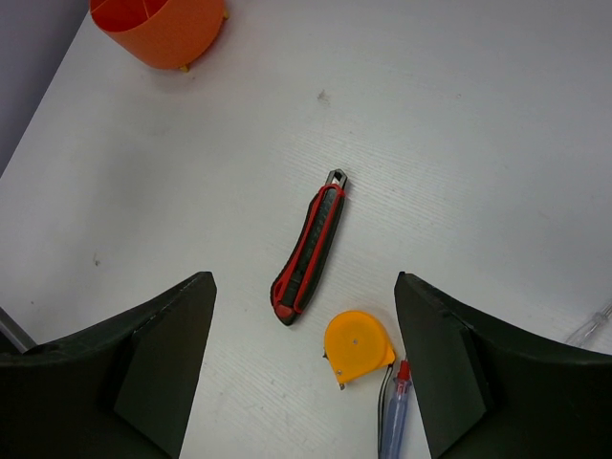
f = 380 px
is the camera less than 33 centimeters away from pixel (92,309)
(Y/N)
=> N.
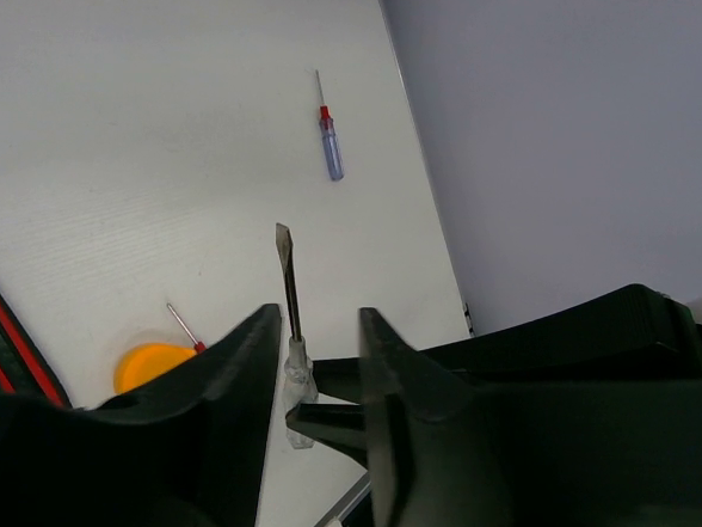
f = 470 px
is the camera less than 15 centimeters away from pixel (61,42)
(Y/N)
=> N.
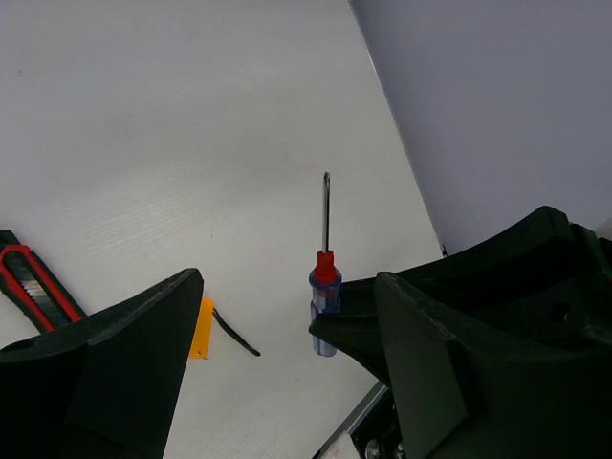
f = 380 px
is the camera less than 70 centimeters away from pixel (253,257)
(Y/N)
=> Y.
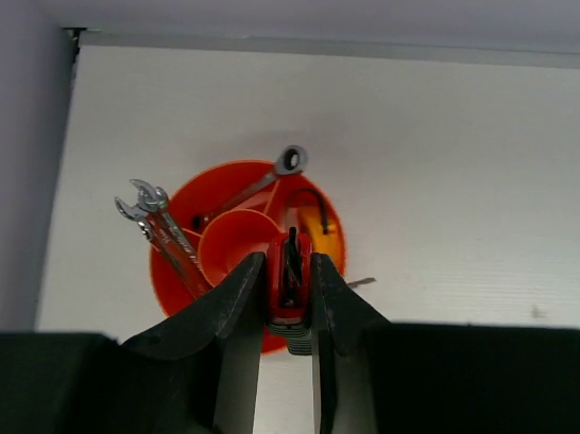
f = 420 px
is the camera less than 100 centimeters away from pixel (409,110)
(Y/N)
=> Y.
